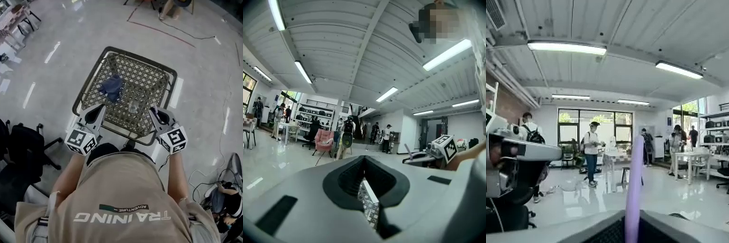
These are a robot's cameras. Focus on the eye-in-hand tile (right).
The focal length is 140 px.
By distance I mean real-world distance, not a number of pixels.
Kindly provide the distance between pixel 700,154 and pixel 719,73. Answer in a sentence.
I'd say 217cm.
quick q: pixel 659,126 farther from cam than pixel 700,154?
Yes.
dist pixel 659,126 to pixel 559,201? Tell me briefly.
Just about 461cm.
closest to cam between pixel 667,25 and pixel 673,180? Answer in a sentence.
It looks like pixel 667,25 is nearer.
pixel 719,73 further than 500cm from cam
No.
